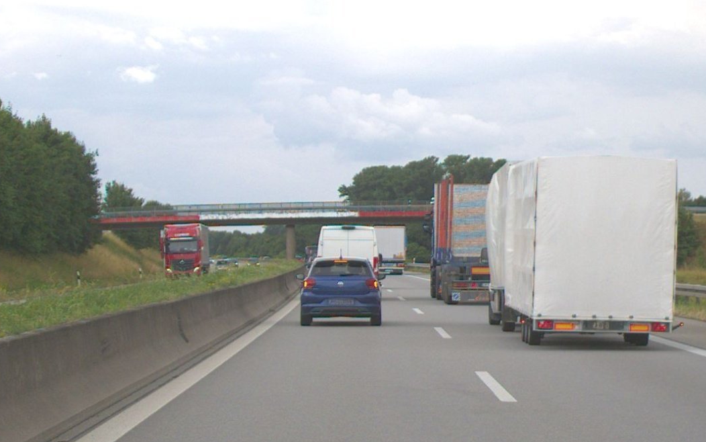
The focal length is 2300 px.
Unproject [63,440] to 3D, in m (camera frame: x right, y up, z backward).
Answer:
(-2.28, -1.72, -18.14)

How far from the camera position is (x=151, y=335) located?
26.4m

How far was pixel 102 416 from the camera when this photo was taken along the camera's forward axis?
2025 centimetres

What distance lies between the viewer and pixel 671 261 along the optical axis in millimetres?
34668

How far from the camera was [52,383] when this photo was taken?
18.8 metres

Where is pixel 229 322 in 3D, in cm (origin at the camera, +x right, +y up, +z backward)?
(-208, -171, -3883)

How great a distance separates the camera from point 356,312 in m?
46.5

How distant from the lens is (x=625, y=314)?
34.7m

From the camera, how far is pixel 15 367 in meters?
17.1

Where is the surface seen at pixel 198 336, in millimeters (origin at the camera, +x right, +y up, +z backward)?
(-2164, -1609, -32269)

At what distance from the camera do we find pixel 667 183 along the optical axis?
3472cm

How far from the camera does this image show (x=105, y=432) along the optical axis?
19.2m
